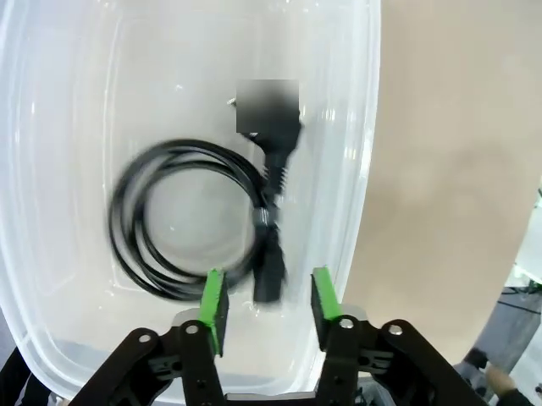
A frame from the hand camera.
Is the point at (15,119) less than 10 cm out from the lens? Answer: No.
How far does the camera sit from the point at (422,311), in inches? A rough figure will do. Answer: Approx. 13 in.
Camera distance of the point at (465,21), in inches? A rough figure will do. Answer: Approx. 9 in.
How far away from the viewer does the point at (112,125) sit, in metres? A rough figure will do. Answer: Approx. 0.21 m.
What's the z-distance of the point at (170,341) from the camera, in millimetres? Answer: Approx. 99 mm.
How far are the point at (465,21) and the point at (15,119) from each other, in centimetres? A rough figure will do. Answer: Approx. 39 cm.
